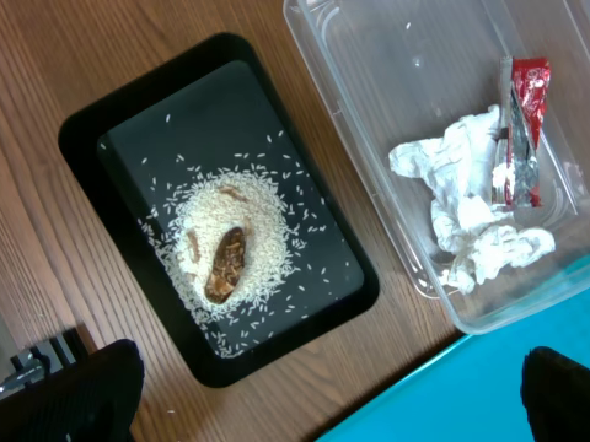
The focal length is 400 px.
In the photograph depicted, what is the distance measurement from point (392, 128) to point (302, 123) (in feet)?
0.279

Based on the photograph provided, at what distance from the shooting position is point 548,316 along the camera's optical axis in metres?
0.373

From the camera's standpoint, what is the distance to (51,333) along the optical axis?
40.6cm

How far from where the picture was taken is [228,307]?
392mm

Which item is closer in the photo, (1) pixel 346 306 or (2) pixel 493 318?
(2) pixel 493 318

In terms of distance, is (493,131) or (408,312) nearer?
(493,131)

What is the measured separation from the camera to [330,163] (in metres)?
0.378

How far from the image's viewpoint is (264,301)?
15.37 inches

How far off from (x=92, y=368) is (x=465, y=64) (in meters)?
0.388

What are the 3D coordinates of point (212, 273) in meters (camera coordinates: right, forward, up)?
(-0.075, 0.376, -0.048)

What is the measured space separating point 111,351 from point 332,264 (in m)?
0.306

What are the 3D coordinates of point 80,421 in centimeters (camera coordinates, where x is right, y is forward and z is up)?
(-4.0, 7.8, -3.7)

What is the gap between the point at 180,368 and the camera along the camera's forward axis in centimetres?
40.2

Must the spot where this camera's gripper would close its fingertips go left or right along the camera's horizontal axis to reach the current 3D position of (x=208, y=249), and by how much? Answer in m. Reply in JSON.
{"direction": "left", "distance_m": 0.088}

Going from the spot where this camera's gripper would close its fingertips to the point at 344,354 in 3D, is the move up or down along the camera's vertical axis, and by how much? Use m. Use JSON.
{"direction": "down", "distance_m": 0.098}

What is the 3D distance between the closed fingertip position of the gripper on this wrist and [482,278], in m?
0.276

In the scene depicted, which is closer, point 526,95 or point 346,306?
point 526,95

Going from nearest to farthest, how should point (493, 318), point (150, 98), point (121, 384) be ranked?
point (121, 384)
point (493, 318)
point (150, 98)

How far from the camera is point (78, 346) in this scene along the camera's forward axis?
0.403m

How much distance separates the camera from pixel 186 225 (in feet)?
1.266

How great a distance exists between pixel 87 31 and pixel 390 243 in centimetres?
34.3

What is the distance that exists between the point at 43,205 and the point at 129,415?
366 mm

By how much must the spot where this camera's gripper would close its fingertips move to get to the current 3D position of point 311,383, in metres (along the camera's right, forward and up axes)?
(0.009, 0.301, -0.128)

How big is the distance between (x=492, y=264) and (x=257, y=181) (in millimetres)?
221

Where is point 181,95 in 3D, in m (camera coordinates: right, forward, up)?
(-0.104, 0.380, 0.116)

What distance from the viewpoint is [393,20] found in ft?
1.197

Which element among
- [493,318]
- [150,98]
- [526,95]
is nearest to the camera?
[493,318]
